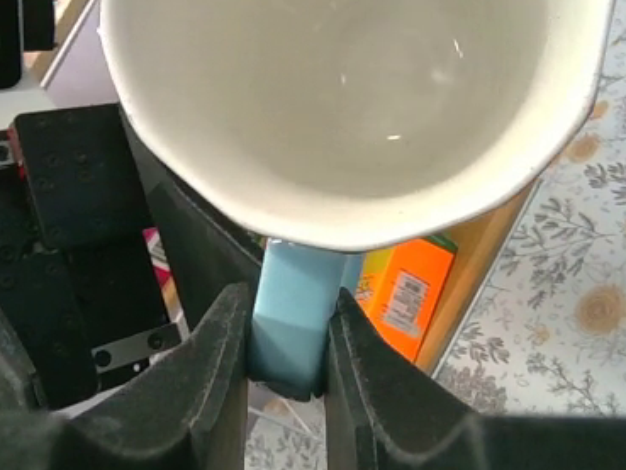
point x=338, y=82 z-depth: 13.9 centimeters.
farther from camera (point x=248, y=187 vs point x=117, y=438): Point x=248, y=187.
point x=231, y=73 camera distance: 13.0 centimeters.
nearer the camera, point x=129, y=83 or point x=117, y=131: Point x=129, y=83.
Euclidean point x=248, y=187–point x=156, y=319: 14.5 centimeters.
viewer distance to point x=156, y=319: 24.4 centimeters.
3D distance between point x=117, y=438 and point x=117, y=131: 19.3 centimeters.
